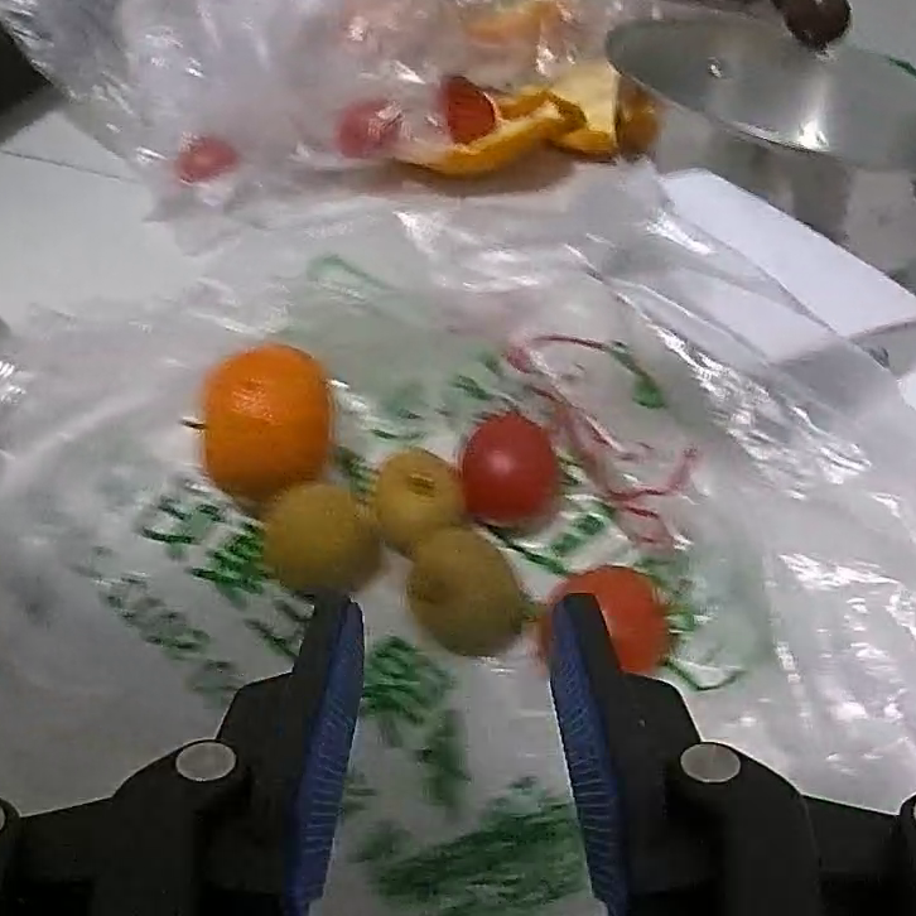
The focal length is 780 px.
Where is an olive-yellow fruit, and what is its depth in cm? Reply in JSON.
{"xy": [463, 591], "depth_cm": 16.1}
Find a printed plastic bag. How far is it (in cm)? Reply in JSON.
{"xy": [414, 733], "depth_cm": 15.7}
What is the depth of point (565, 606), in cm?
11.0
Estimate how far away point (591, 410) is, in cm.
19.3
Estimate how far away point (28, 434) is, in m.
0.213
